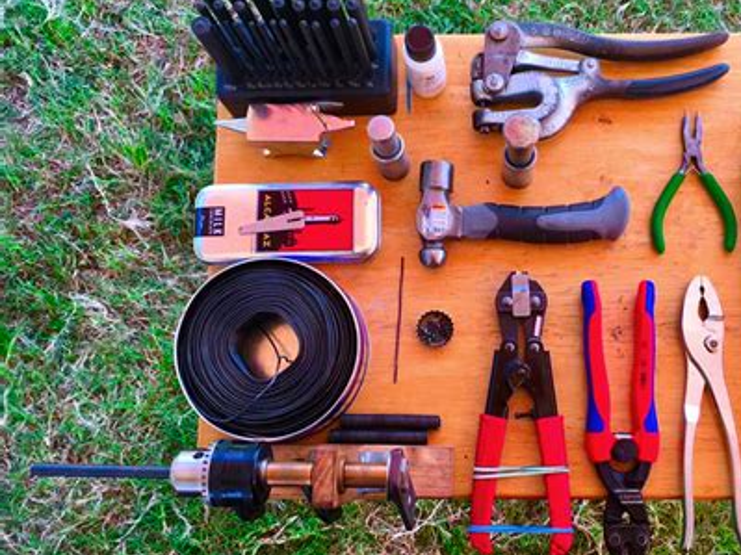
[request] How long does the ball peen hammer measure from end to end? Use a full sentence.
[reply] Physically, the ball peen hammer is about 15.1 cm in length.
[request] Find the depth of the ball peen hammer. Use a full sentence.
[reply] In this image, the depth of the ball peen hammer is roughly 81.6 cm.
